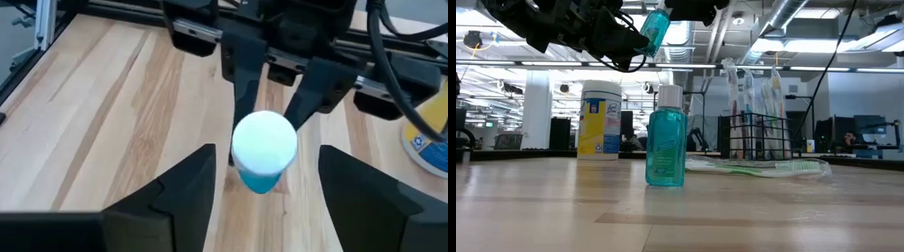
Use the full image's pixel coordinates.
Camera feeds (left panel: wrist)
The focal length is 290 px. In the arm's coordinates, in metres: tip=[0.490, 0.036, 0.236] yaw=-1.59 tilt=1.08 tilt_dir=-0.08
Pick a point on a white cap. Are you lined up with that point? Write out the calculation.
White cap: pixel (264, 143)
Going straight down, the gripper lands at: (268, 155)
Error right in the picture ≈ -0.005 m
Error up in the picture ≈ -0.002 m
Picture right, in the arm's axes = (cos(yaw), sin(yaw)) = (cos(-1.59), sin(-1.59)) = (-0.019, -1.000)
Picture up, in the arm's axes = (-sin(yaw), cos(yaw)) = (1.000, -0.019)
Move = error right × picture right + error up × picture up = -0.005 × (-0.019, -1.000) + (-0.002) × (1.000, -0.019) = (-0.002, 0.005) m
Target = tip + move = (0.490, 0.036) + (-0.002, 0.005) = (0.488, 0.041) m
Length of the move = √((-0.002)² + 0.005²) = 0.005 m
Lined up (within 0.02 m)? 0.005 < 0.02, so yes
